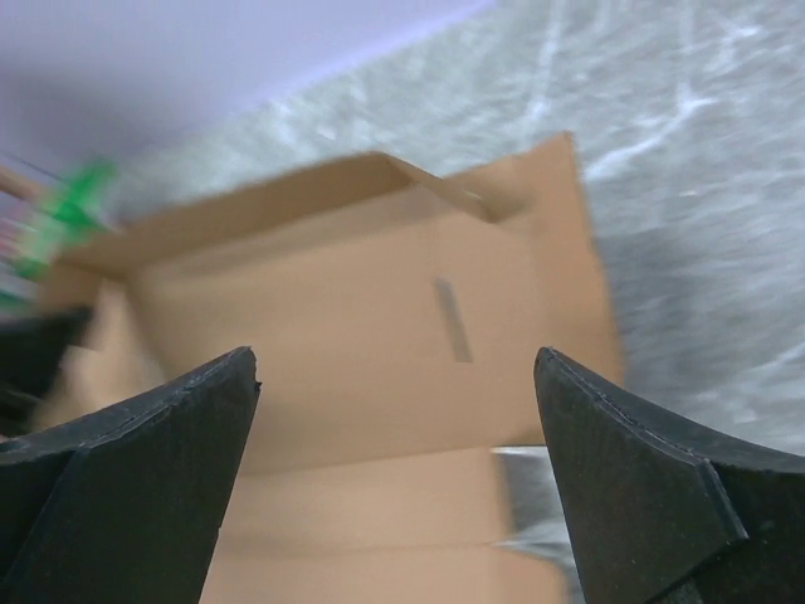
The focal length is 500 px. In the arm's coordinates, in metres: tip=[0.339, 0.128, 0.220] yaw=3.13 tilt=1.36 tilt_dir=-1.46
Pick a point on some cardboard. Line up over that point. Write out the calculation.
Cardboard: at (395, 295)
Where the gripper would land: (568, 456)
Error right in the image ≈ -0.087 m
Error up in the image ≈ 0.104 m
Image right, in the arm's axes = (cos(yaw), sin(yaw)) = (cos(3.13), sin(3.13)) = (-1.000, 0.012)
Image up, in the arm's axes = (-sin(yaw), cos(yaw)) = (-0.012, -1.000)
Move = error right × image right + error up × image up = -0.087 × (-1.000, 0.012) + 0.104 × (-0.012, -1.000) = (0.086, -0.105) m
New position = tip + move = (0.339, 0.128) + (0.086, -0.105) = (0.425, 0.023) m
Length of the move = √(0.086² + (-0.105)²) = 0.136 m
Already lined up (within 0.02 m)? 0.136 ≥ 0.02, so no
